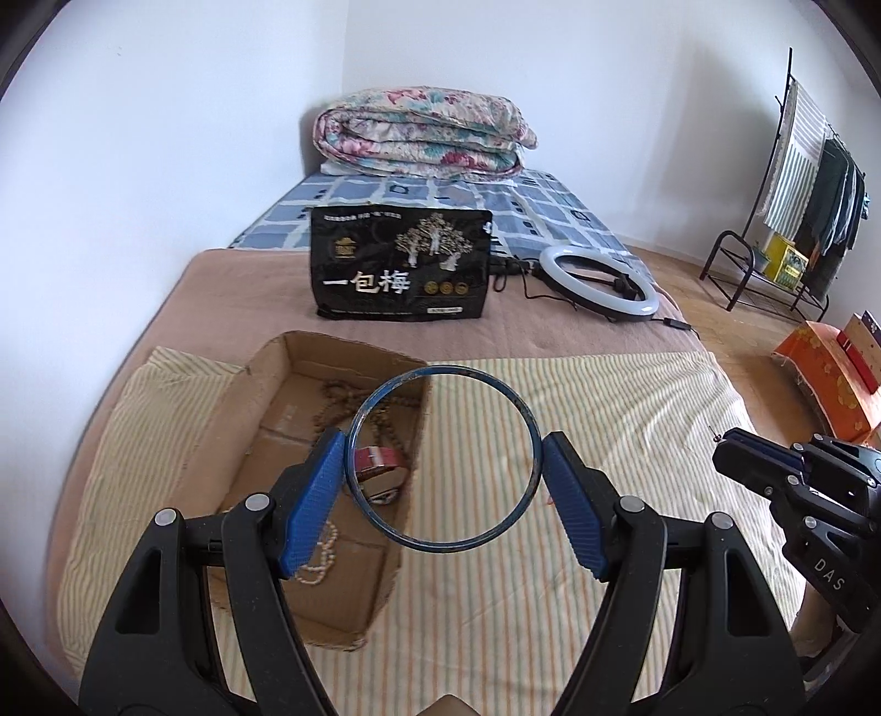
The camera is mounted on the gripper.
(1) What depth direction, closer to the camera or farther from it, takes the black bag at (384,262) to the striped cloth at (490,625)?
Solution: closer
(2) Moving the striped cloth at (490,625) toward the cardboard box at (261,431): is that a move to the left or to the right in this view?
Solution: left
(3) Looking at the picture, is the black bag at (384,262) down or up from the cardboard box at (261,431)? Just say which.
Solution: up
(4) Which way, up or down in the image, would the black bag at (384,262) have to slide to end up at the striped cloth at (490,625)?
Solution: down
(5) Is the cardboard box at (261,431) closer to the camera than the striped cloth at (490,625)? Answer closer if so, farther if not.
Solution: farther
